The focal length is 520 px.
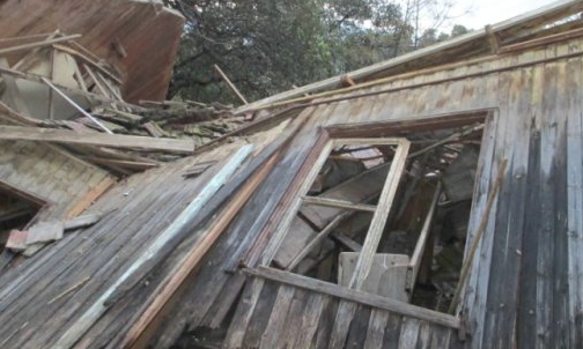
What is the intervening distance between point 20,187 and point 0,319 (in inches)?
82.8

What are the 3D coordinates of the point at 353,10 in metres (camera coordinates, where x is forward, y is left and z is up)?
(18.63, -2.25, 5.96)

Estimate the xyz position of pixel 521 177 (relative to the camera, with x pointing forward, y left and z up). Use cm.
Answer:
(363, -161, -2)

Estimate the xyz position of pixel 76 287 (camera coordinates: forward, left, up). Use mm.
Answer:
(4301, 1689, -881)

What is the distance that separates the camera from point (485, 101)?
4.29 m

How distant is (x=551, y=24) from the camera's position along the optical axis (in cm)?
455

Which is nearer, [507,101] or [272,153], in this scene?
[507,101]

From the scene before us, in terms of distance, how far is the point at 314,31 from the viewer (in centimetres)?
1449

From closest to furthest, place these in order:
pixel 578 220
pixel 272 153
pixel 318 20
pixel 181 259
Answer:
pixel 578 220 < pixel 181 259 < pixel 272 153 < pixel 318 20

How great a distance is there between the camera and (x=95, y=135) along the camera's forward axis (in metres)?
6.64

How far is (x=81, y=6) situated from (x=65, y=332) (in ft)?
21.3

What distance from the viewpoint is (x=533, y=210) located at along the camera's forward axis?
135 inches

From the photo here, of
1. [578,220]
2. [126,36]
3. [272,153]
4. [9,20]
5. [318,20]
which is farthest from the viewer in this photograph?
[318,20]

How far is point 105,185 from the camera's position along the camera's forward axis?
648 cm

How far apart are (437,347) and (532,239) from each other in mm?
916

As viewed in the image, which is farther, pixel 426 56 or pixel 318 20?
pixel 318 20

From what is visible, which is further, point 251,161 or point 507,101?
point 251,161

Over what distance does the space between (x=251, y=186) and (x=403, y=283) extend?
63.4 inches

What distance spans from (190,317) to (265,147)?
7.41ft

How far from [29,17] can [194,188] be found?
17.0ft

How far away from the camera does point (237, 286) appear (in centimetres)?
391

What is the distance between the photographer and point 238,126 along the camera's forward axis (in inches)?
293

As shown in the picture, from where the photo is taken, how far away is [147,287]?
3.85m
